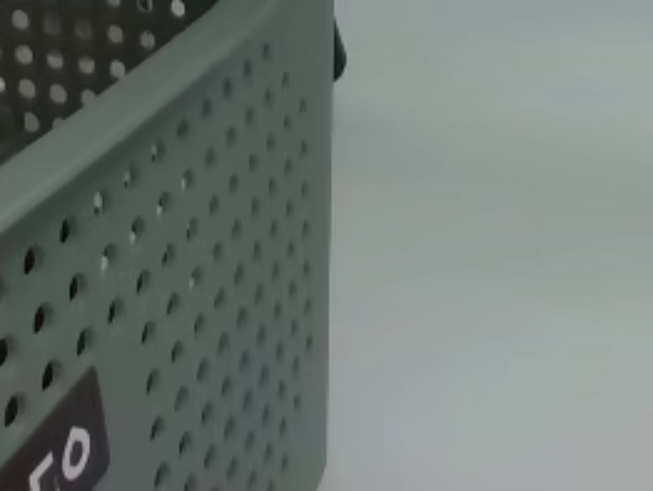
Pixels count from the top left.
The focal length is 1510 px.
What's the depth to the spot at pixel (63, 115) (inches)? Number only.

16.3

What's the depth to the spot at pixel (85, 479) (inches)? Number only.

9.9

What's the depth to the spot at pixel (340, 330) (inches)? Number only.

18.3

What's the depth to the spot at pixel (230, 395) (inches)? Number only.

12.2

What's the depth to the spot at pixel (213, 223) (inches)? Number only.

11.3

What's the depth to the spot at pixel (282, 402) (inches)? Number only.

13.5

